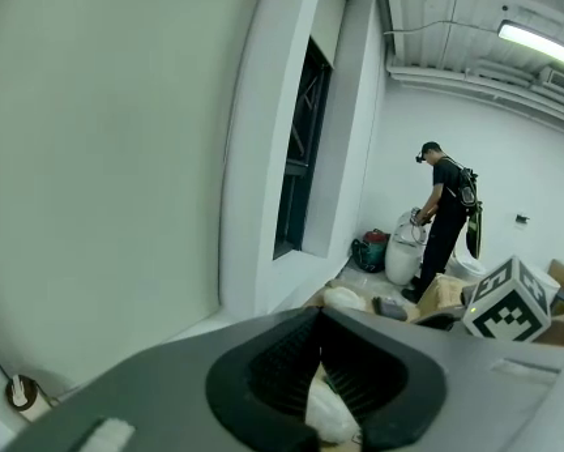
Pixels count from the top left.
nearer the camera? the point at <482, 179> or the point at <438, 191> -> the point at <438, 191>
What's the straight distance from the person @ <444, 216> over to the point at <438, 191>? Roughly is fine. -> around 0.2 meters
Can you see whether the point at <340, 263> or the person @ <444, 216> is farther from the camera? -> the point at <340, 263>
